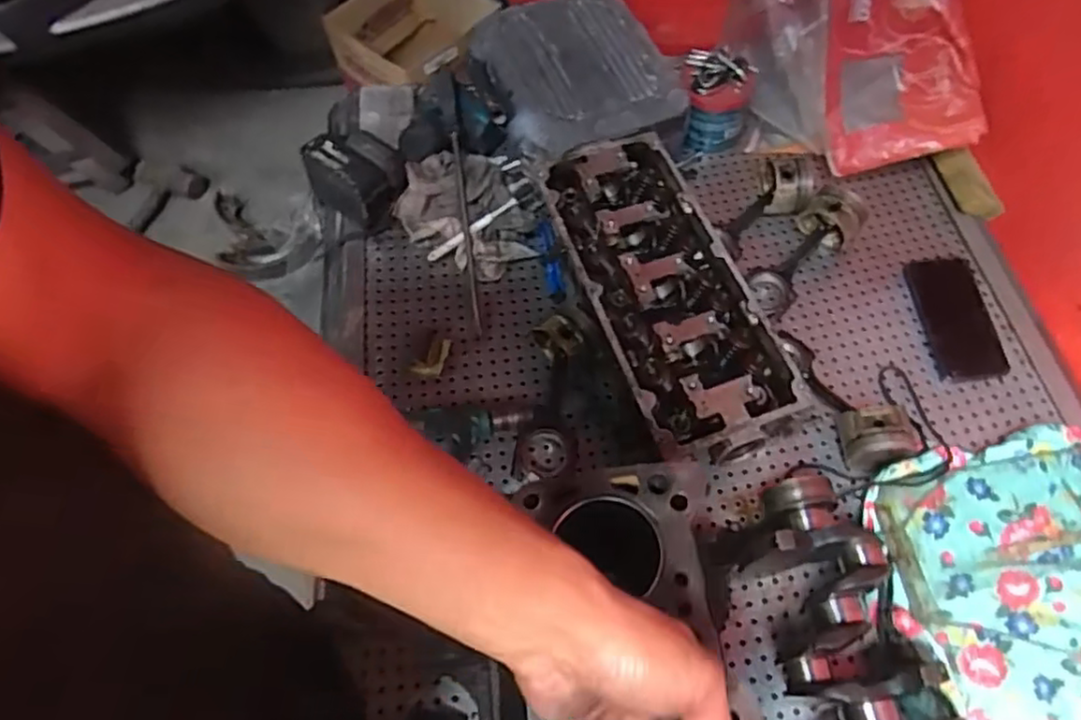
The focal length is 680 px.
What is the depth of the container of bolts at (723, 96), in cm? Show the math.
Opposite edges: (719, 48), (718, 154)
True span across the line of sight ≈ 14.8 cm
Span in the image = √((719 - 718)² + (154 - 48)²) = 106 px
Depth = focal length · true span / span in the image = 680 · 14.8 / 106 = 94.9 cm
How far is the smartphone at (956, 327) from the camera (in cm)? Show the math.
Opposite edges: (932, 258), (978, 380)
True span across the line of sight ≈ 15.7 cm
Span in the image = √((978 - 932)² + (380 - 258)²) = 130 px
Depth = focal length · true span / span in the image = 680 · 15.7 / 130 = 82.1 cm
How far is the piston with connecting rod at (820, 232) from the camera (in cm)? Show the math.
Opposite edges: (855, 192), (757, 305)
True span across the line of sight ≈ 18.7 cm
Span in the image = √((855 - 757)² + (305 - 192)²) = 150 px
Depth = focal length · true span / span in the image = 680 · 18.7 / 150 = 84.8 cm
